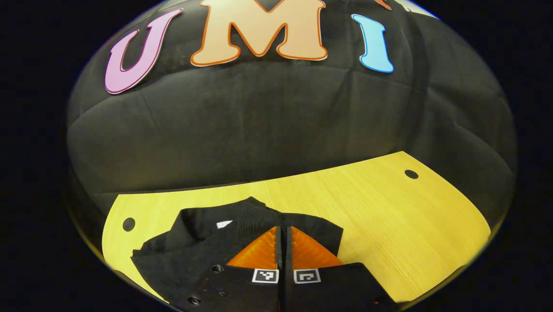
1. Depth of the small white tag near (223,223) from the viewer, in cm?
25.6 cm
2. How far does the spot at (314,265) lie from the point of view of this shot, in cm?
7.1 cm
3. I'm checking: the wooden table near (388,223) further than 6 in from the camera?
yes
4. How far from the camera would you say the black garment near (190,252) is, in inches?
6.8 in
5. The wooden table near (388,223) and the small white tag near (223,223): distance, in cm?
33.3 cm
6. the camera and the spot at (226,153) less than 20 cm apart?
no
